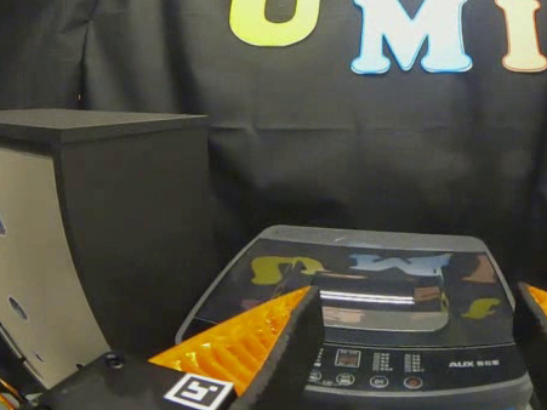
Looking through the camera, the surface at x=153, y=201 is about 49.6cm away.
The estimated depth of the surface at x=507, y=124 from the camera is 97.9cm.
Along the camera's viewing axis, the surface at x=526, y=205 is 103.6cm out.
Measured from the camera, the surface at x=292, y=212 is 114.1cm away.
